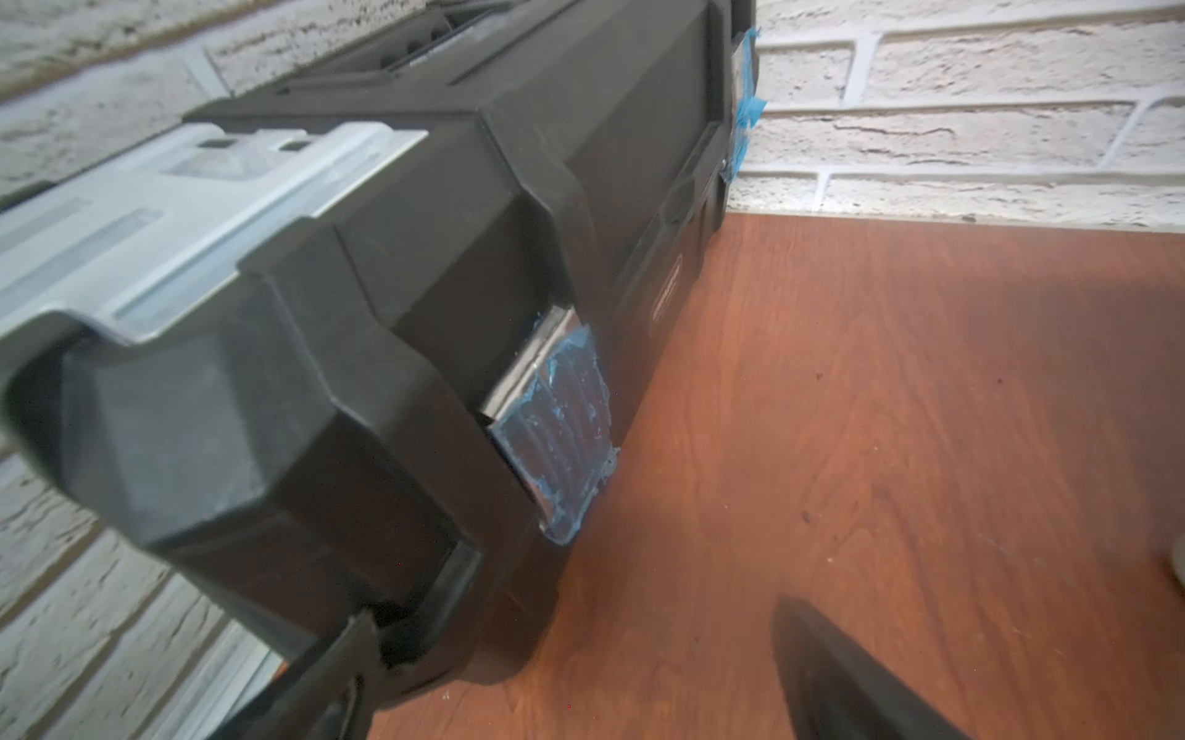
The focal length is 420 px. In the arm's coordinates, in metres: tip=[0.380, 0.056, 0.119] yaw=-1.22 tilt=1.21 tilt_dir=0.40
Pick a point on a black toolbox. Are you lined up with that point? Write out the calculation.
Black toolbox: at (384, 288)
Going straight down, the gripper lands at: (622, 691)
Gap right in the picture ≈ -0.032 m
Gap up in the picture ≈ 0.044 m
Picture right, in the arm's axes = (cos(yaw), sin(yaw)) = (cos(-1.22), sin(-1.22)) = (0.344, -0.939)
Picture up, in the arm's axes = (-sin(yaw), cos(yaw)) = (0.939, 0.344)
Move = gap right × picture right + gap up × picture up = -0.032 × (0.344, -0.939) + 0.044 × (0.939, 0.344) = (0.030, 0.045) m
Goal = tip + move = (0.380, 0.056) + (0.030, 0.045) = (0.410, 0.101) m
Distance to move = √(0.030² + 0.045²) = 0.054 m
Lined up (within 0.02 m)? 0.054 ≥ 0.02, so no
